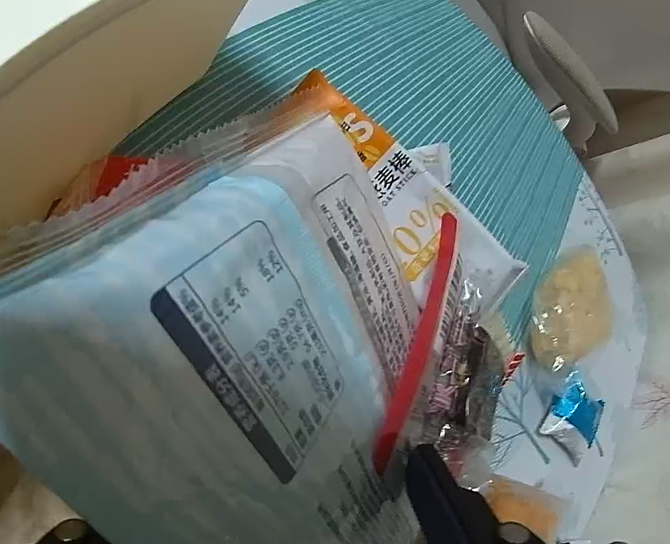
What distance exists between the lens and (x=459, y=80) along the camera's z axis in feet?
0.839

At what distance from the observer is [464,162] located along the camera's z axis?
235 millimetres

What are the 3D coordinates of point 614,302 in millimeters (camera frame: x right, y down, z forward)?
(262, 15, 317)

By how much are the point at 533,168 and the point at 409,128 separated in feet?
0.406

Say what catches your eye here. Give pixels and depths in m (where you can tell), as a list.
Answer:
- pale blue snack packet (158, 375)
- counter (355, 31): 0.218 m
- red strip (428, 309)

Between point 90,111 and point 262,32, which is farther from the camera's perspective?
point 262,32

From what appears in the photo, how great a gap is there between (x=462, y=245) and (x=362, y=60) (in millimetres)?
128

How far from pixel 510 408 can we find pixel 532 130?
21.7 cm

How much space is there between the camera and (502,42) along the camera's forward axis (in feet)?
2.246

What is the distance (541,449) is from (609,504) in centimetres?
14.2

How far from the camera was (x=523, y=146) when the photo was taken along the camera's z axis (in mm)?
277

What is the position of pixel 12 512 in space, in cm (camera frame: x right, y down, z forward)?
(-10.3, 7.3, 8.2)

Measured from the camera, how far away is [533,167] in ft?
0.912

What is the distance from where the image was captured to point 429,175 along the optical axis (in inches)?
6.24

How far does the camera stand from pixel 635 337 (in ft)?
1.119

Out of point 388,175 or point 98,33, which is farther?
point 388,175

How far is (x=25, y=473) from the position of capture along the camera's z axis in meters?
0.090

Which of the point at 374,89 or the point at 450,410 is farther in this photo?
the point at 374,89
